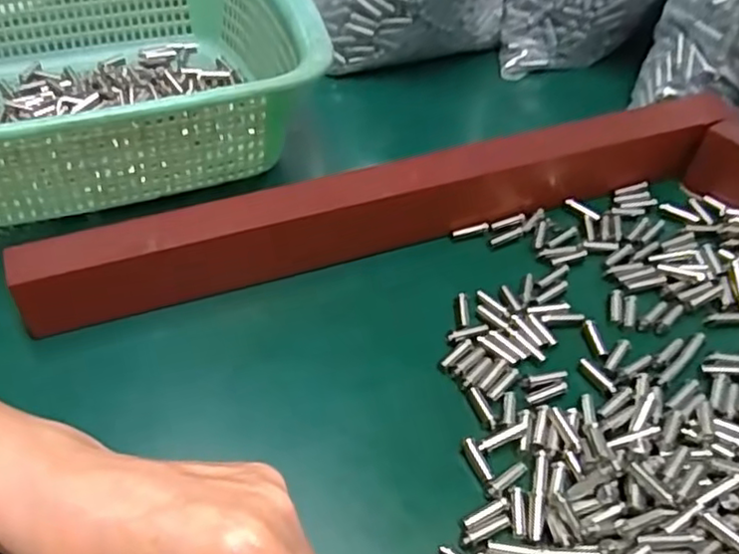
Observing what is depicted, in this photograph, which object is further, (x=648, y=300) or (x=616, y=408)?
(x=648, y=300)

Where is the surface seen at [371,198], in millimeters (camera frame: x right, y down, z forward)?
(-1, -37, 337)

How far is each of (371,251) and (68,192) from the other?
16.5 centimetres

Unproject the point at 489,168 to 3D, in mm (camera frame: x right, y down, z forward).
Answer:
(60, -53, 358)

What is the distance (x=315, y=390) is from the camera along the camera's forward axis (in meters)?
0.298

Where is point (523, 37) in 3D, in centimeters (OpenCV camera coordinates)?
(10.5, -16.5, 50.8)

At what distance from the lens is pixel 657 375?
1.001 ft

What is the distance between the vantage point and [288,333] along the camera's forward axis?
1.053ft

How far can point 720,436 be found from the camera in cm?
28.2

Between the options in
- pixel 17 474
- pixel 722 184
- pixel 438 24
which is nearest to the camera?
pixel 17 474

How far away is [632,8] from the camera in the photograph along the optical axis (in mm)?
487

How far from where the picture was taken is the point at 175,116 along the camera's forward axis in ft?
1.101

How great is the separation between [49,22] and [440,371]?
37.6cm

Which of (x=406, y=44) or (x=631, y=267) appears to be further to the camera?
(x=406, y=44)

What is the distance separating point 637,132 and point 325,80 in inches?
8.81

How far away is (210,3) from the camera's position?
490mm

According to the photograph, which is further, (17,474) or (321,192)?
(321,192)

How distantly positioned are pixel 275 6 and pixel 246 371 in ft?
0.772

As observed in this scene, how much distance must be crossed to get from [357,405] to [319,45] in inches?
7.80

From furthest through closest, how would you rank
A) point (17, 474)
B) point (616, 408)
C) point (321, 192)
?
point (321, 192) > point (616, 408) > point (17, 474)

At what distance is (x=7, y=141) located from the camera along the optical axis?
0.973ft

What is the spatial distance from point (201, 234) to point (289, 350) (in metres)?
0.070

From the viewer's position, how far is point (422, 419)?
0.287 meters
